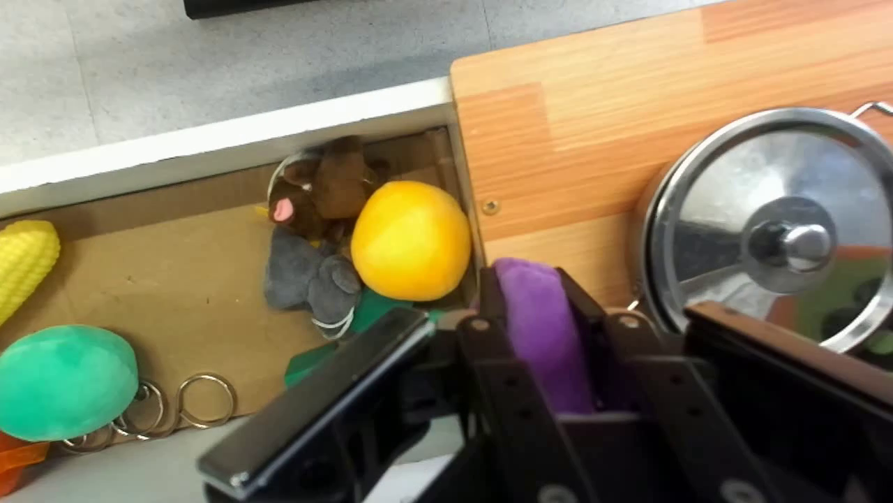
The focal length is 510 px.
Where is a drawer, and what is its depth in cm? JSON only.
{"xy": [150, 201], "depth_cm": 30.6}
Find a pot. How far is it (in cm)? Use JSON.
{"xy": [761, 236], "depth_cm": 19.2}
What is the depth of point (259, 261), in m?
0.313
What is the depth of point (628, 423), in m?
0.092
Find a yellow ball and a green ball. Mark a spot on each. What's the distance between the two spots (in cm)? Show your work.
Yellow ball: pixel (410, 243), depth ≈ 25.3 cm
Green ball: pixel (70, 364), depth ≈ 26.9 cm
Offset in the image plane ≈ 19.1 cm
Depth offset = 26.9 − 25.3 = 1.6 cm
Distance = √(offset in the image plane² + depth offset²) = √(19.1² + 1.6²) = 19.2 cm
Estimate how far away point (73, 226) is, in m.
0.305
